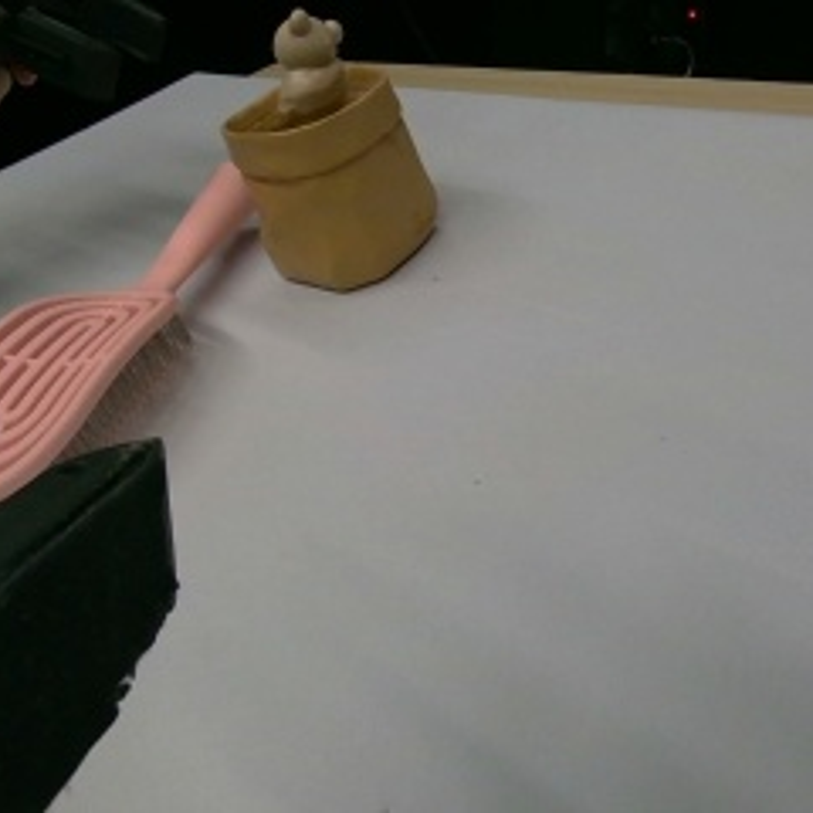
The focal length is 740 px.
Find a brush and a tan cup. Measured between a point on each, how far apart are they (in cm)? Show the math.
Brush: pixel (35, 398), depth ≈ 26.3 cm
Tan cup: pixel (343, 198), depth ≈ 30.9 cm
Offset in the image plane ≈ 13.4 cm
Depth offset = 30.9 - 26.3 = 4.6 cm
Distance = sqrt(offset in the image plane^2 + depth offset^2) = sqrt(13.4^2 + 4.6^2) = 14.2 cm
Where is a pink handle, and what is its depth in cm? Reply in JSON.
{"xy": [221, 208], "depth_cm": 36.7}
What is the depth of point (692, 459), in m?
0.226
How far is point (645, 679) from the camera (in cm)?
17.8
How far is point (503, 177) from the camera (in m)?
0.396
